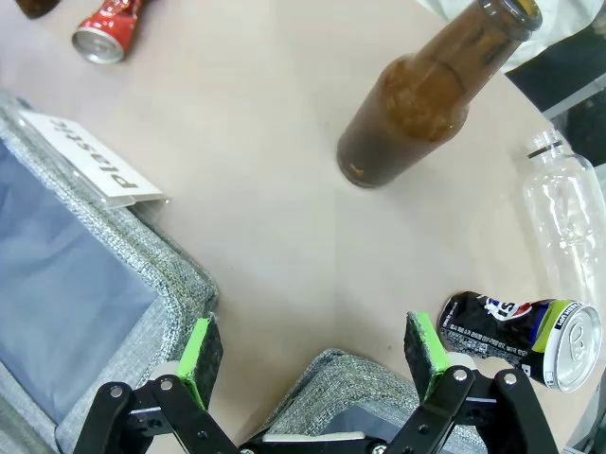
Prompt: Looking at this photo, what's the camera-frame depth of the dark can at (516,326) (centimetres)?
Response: From where the picture was taken, the dark can at (516,326) is about 18.5 cm away.

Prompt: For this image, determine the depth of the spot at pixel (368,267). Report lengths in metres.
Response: From the lens, the spot at pixel (368,267) is about 0.264 m away.

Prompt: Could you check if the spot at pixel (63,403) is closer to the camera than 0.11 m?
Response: no

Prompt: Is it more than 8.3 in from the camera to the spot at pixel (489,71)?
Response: no

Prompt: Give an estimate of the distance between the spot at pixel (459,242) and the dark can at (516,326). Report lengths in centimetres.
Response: The direct distance between the spot at pixel (459,242) and the dark can at (516,326) works out to 10.7 cm.

